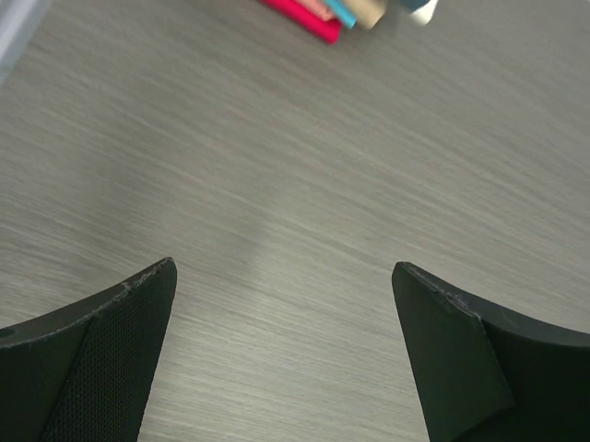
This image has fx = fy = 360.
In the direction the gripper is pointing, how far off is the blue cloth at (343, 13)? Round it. About 11 inches.
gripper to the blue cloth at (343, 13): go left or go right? Right.
